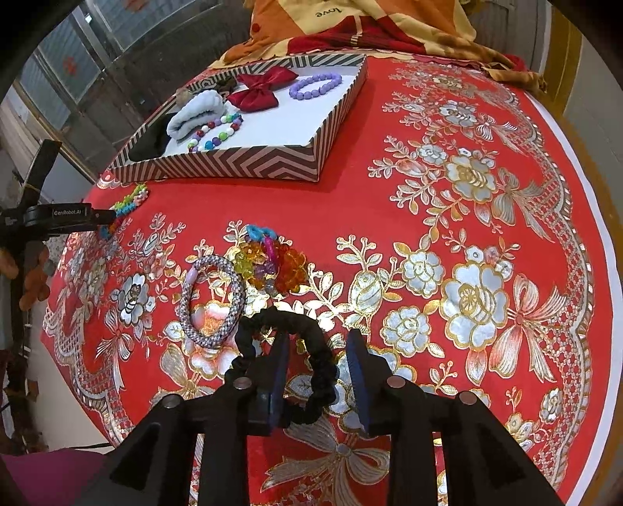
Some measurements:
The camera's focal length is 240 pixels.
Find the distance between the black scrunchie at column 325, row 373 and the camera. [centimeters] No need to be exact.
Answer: about 12 centimeters
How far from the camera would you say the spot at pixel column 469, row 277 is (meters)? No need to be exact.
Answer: about 0.13 meters
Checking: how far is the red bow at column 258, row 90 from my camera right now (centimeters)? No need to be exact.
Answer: about 24 centimeters
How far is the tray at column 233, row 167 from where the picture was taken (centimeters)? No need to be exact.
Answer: about 18 centimeters
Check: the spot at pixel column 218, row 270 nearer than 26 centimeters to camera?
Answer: yes
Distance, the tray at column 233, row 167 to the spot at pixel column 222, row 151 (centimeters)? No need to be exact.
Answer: about 2 centimeters
